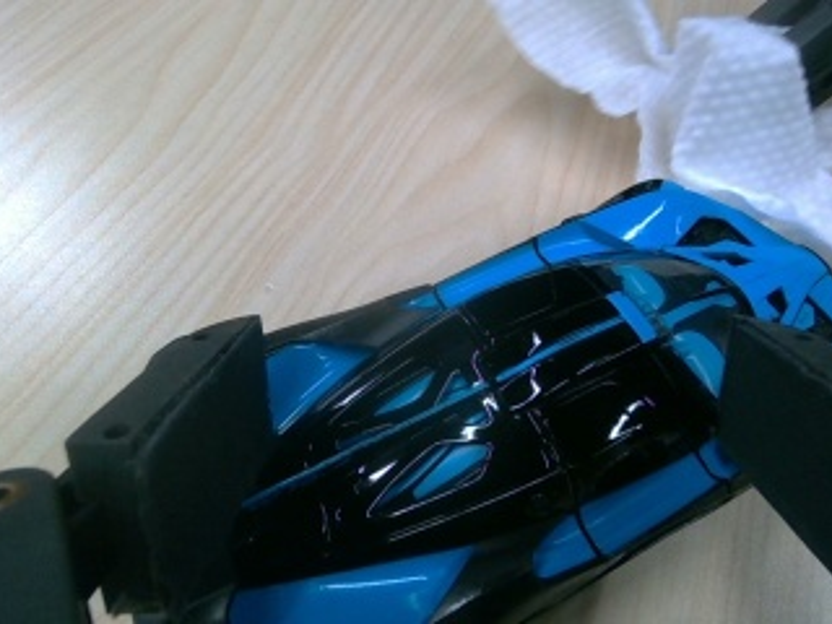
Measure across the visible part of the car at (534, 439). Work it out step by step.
Physical size ~ 5.8 cm
Edge pixels: (466, 268), (591, 580)
Size in pixels = sqrt((591 - 466)**2 + (580 - 268)**2) = 336 px
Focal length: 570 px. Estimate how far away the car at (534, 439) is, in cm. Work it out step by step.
Depth = focal length * physical size / size in pixels = 570 * 5.8 / 336 = 9.8 cm
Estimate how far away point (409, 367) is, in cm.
9.9
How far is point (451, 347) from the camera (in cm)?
10.1
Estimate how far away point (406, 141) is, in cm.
18.0
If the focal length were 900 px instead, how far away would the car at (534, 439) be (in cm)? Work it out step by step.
Depth = focal length * physical size / size in pixels = 900 * 5.8 / 336 = 15.5 cm
